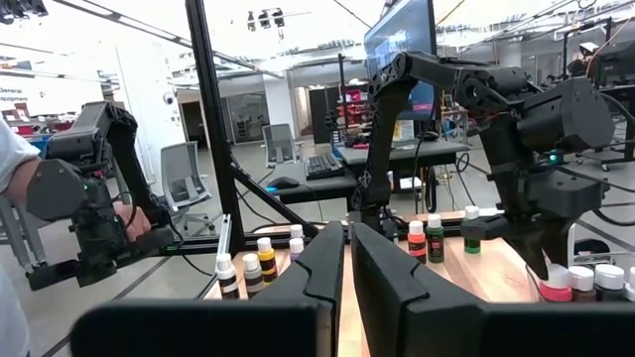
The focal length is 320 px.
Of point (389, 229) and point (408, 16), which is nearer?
point (389, 229)

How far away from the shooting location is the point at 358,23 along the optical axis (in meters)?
4.974

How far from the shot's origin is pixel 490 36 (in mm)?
4949

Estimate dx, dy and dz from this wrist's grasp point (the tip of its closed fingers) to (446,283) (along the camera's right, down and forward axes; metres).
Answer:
(0.015, 0.002, -0.045)

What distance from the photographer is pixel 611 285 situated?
41.4 cm

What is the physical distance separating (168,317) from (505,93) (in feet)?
1.552

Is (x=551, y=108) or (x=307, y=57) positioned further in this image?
(x=307, y=57)

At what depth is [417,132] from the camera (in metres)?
1.543

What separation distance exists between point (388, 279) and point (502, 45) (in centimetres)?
611.8

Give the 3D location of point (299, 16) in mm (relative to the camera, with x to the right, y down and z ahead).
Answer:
(-291, -2505, 4922)

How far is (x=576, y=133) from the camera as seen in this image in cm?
33.2

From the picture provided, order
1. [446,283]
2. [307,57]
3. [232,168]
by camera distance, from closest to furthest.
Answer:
[446,283] < [232,168] < [307,57]

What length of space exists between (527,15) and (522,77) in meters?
5.799

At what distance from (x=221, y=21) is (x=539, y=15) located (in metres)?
4.810

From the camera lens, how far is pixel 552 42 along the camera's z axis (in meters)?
5.003

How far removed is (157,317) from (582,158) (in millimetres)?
5781

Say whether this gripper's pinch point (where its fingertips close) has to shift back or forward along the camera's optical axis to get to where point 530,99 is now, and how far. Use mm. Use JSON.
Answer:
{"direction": "forward", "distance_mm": 276}

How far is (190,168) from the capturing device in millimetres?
3456

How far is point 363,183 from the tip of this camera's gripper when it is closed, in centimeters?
67.9

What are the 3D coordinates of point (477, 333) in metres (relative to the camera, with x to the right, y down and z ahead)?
(0.018, 0.018, 0.037)

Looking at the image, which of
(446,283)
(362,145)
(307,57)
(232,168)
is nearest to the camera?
(446,283)

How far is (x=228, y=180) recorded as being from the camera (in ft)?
2.741

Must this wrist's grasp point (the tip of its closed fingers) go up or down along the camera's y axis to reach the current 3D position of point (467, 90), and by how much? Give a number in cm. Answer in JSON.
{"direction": "up", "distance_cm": 13.8}

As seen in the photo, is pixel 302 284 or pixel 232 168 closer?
pixel 302 284

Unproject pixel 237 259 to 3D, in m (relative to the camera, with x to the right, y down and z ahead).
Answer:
(-0.207, 0.202, 0.831)

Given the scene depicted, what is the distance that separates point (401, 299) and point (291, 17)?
5.495m

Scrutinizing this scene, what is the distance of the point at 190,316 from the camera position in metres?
0.036
